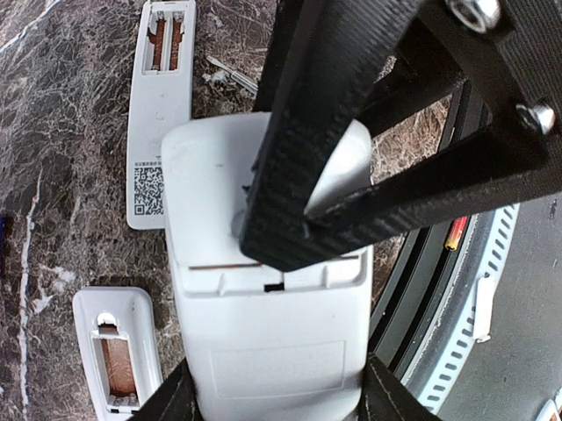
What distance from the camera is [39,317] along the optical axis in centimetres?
14.8

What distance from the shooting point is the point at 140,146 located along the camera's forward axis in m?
0.149

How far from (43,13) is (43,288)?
20.8 centimetres

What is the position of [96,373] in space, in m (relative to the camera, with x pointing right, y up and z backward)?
(-0.103, -0.094, -0.137)

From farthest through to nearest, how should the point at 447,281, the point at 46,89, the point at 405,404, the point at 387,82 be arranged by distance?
1. the point at 447,281
2. the point at 46,89
3. the point at 387,82
4. the point at 405,404

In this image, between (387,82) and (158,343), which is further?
(158,343)

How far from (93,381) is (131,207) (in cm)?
10.9

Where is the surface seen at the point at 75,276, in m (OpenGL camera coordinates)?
(-0.122, -0.040, -0.156)

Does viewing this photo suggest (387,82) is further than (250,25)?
No

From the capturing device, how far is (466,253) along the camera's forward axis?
0.215m

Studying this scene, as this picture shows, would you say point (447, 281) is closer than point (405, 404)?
No

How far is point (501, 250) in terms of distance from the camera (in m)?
0.226

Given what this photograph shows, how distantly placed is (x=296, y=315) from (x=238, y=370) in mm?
24

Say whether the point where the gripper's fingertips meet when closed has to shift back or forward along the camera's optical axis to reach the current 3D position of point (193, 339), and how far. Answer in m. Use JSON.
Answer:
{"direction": "back", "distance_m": 0.018}

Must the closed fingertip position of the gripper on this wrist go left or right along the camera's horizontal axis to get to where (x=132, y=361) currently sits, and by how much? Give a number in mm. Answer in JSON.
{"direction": "left", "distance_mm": 82}

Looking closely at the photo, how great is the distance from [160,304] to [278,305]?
0.121 meters

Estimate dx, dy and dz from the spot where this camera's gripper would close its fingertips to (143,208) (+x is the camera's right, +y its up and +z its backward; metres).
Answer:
(-0.071, 0.056, -0.056)

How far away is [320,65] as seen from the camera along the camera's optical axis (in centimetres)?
3.5

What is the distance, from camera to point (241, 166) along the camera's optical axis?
2.70 inches

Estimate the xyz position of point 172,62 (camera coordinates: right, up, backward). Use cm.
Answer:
(-6.3, 9.3, -16.6)

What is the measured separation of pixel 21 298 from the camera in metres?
0.146

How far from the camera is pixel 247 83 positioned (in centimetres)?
18.2

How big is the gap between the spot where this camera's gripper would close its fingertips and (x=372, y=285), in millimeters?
124

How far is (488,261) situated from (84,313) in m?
0.310

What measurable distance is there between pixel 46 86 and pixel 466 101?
1.128ft

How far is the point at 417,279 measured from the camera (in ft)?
0.674

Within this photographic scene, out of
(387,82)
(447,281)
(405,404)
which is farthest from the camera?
(447,281)
